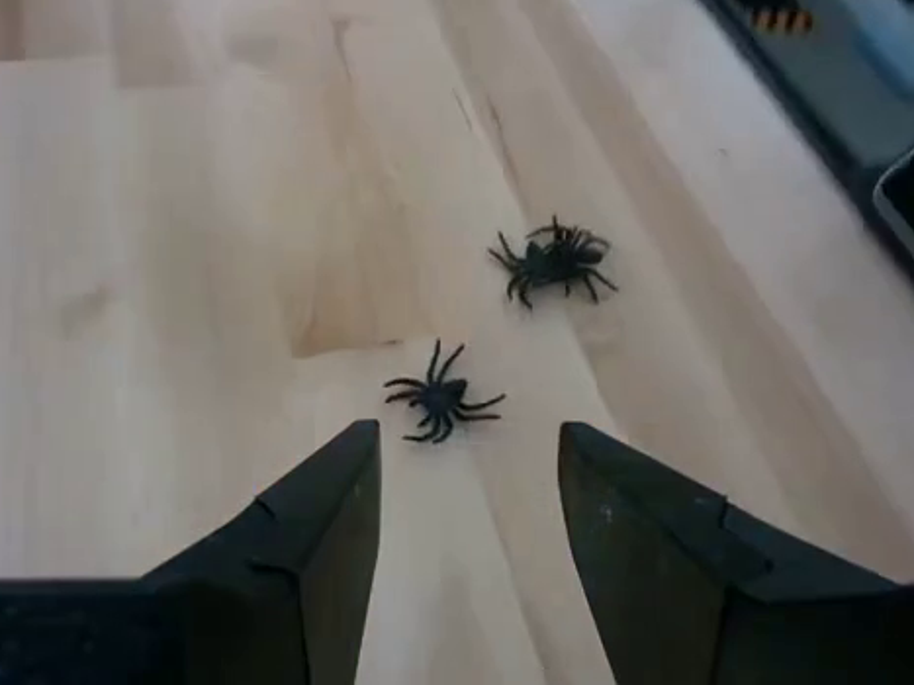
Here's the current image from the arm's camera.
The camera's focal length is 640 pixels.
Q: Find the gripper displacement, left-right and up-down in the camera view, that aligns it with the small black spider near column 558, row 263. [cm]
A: Right by 3.8 cm, up by 0.6 cm.
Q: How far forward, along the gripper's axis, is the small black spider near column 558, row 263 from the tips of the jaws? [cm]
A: Approx. 11.5 cm.
